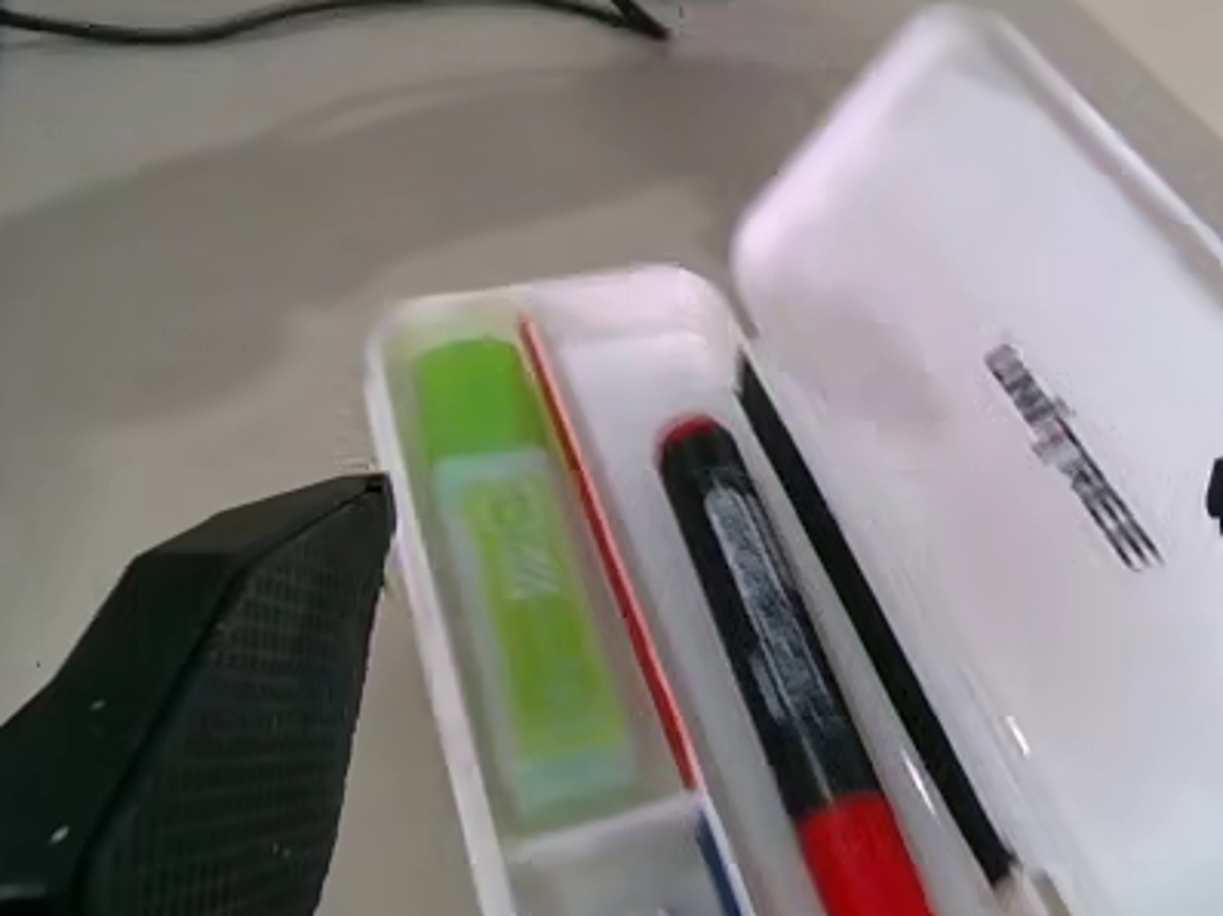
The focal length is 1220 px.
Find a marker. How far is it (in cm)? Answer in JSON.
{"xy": [834, 797], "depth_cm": 21.0}
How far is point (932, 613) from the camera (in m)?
0.253
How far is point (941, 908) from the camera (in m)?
0.214
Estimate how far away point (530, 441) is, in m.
0.255
